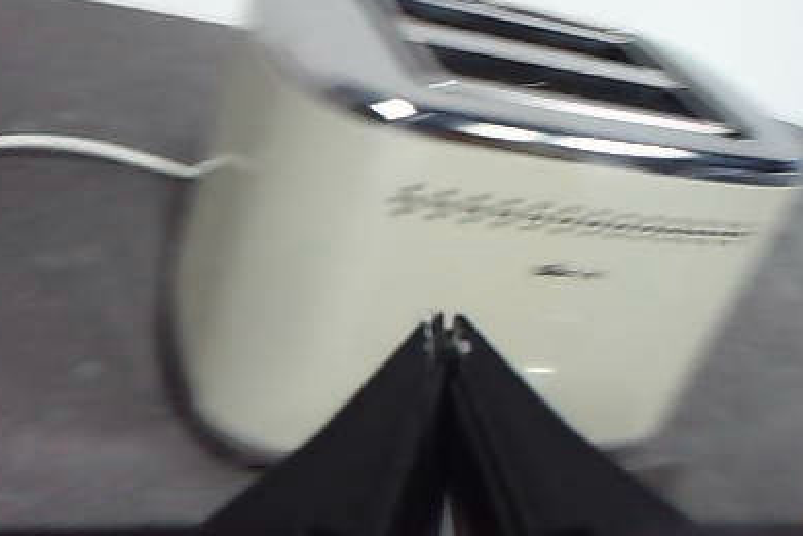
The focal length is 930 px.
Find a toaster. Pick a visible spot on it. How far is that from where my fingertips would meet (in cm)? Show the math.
Where the fingertips would meet: at (444, 347), depth ≈ 13.3 cm
Toaster: at (532, 173), depth ≈ 33.5 cm
Forward = object depth - fingertip depth = 33.5 - 13.3 = 20.2 cm
Right of the fingertips ≈ 3.2 cm
Down from the fingertips ≈ -2.2 cm
Distance = sqrt(forward^2 + right^2 + down^2) = sqrt(20.2^2 + 3.2^2 + (-2.2)^2) = 20.6 cm
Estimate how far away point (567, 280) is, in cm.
36.9
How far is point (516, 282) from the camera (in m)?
0.360
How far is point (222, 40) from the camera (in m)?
0.775
